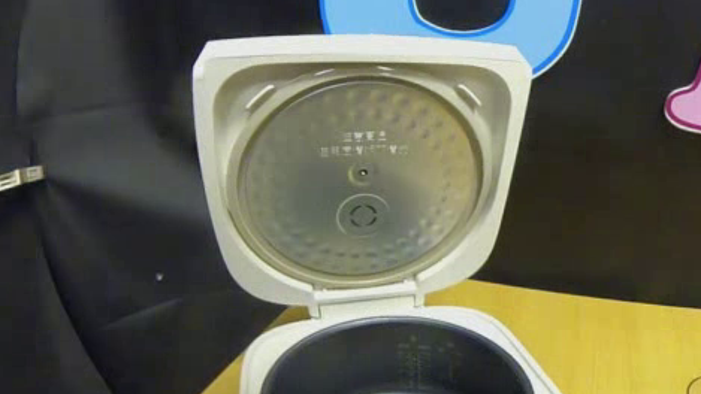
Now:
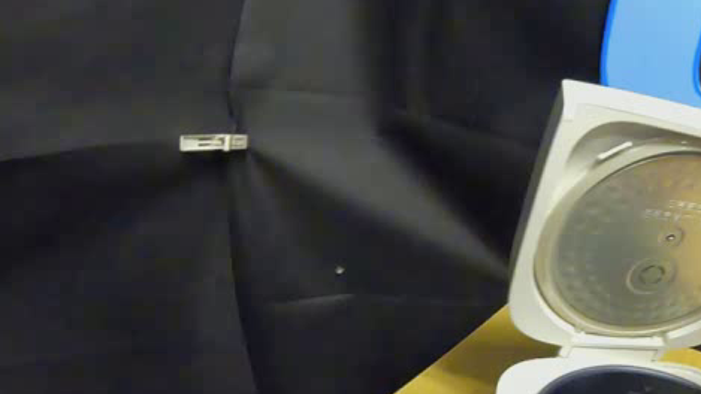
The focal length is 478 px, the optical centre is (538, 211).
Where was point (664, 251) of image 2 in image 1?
[363, 188]
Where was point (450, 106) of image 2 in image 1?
hidden
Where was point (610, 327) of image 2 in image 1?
[350, 279]
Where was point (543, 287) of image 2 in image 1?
[256, 249]
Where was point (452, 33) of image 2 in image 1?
[193, 22]
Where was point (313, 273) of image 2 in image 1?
[139, 285]
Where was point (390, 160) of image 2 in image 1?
[171, 158]
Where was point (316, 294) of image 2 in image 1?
[145, 306]
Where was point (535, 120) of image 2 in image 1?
hidden
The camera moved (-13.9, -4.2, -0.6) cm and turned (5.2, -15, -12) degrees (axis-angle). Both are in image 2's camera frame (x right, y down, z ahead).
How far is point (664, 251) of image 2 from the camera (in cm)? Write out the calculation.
Same point in image 1: (363, 188)
Lens distortion: too large to triangulate
Estimated depth ≈ 38.2 cm
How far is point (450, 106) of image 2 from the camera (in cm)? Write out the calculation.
Same point in image 1: hidden, so can't triangulate
Estimated depth ≈ 64.6 cm
